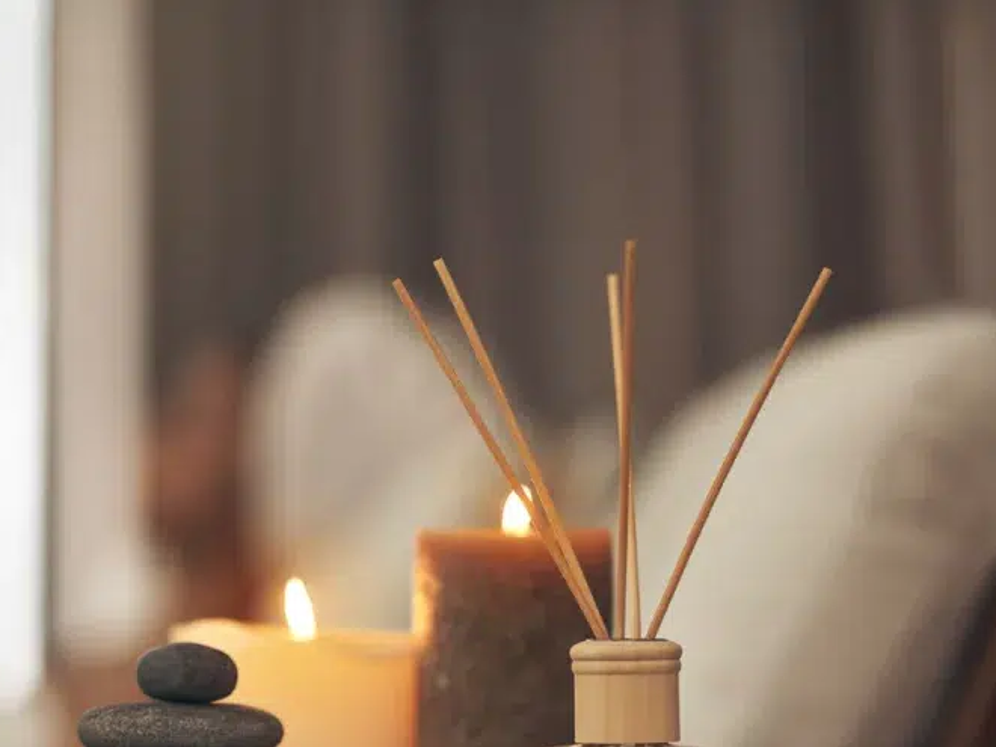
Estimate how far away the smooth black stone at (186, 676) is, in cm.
110.8
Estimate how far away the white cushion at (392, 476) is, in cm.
233.3
